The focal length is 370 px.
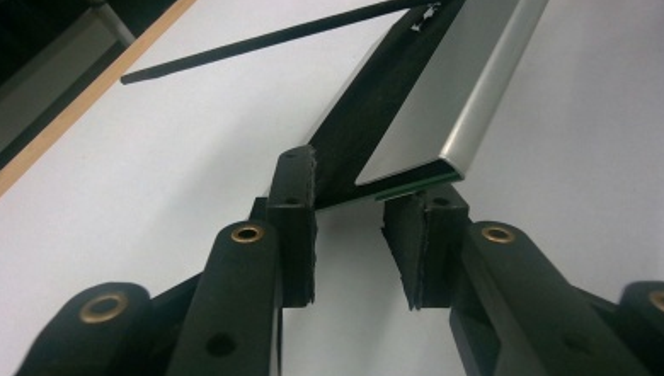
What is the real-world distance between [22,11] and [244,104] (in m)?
1.647

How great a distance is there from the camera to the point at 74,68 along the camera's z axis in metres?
1.487

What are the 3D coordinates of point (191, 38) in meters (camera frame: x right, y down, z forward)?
(-0.144, -0.153, 0.377)

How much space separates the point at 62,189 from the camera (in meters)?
0.284

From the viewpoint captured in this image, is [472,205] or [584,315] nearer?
[584,315]

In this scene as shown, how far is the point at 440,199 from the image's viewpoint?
82 mm

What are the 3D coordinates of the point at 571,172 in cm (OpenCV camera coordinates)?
(10.7, -0.7, 16.6)

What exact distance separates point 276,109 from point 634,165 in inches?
7.96

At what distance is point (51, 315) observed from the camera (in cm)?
21.0

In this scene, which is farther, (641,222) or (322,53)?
(322,53)

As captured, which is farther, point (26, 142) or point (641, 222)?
point (26, 142)

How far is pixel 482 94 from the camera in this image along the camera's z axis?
78 millimetres

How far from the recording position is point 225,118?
0.274 metres

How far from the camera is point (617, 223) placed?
14.8 cm

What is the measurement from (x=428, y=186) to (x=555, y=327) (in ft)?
0.118

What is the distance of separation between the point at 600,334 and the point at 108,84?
0.478m

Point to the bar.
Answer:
[443, 101]

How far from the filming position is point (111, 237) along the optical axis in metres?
0.234
